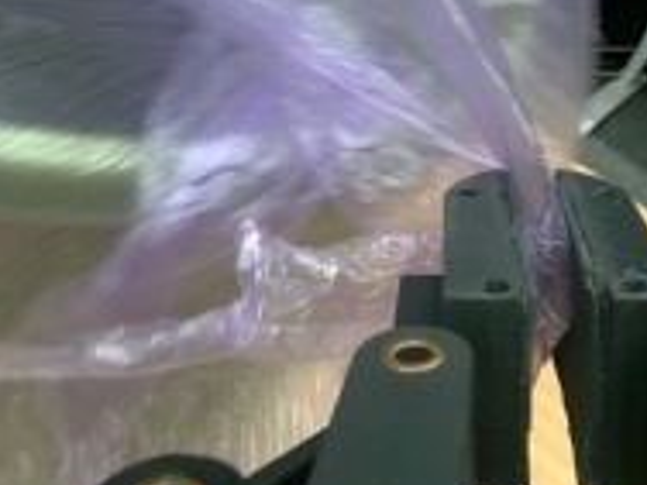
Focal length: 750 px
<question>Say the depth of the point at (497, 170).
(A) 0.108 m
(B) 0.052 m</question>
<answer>(A) 0.108 m</answer>
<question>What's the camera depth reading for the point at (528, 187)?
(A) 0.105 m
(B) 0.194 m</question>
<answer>(A) 0.105 m</answer>
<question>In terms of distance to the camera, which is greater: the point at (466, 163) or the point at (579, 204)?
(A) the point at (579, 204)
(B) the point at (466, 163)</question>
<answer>(B) the point at (466, 163)</answer>
